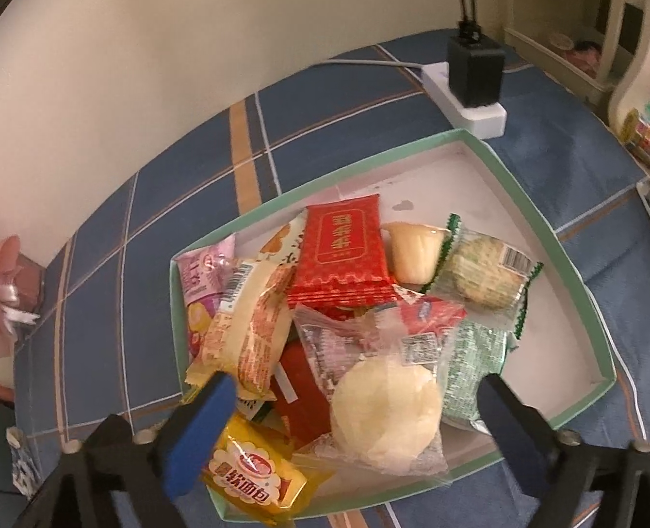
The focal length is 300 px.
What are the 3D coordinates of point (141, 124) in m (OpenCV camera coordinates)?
(-0.294, -0.224, 0.370)

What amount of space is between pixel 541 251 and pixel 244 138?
34.7 cm

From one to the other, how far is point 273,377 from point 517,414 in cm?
15.1

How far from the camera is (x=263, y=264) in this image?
0.194 m

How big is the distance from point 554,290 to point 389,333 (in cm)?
13.9

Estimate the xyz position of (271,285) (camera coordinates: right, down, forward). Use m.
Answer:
(-0.033, 0.013, 0.184)

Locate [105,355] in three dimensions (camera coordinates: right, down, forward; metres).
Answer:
(-0.277, 0.105, 0.285)

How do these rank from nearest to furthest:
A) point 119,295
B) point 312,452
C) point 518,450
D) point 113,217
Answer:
1. point 518,450
2. point 312,452
3. point 119,295
4. point 113,217

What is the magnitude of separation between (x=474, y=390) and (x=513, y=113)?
0.286 metres

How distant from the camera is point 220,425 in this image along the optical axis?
8.8 centimetres

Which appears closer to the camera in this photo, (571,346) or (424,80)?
(571,346)

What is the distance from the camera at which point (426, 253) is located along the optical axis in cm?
18.0

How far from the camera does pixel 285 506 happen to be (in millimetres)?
119

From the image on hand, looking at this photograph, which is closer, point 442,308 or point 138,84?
point 442,308

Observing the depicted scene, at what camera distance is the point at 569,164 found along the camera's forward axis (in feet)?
0.663

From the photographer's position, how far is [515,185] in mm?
184

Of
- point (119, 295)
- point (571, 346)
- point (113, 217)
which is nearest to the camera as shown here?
point (571, 346)

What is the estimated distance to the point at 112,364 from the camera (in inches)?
10.80

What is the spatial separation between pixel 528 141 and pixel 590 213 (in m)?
0.094

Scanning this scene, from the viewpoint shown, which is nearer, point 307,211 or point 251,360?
point 251,360

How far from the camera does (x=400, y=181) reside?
24.6cm

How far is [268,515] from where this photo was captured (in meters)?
0.116

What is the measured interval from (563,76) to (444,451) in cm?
49.1
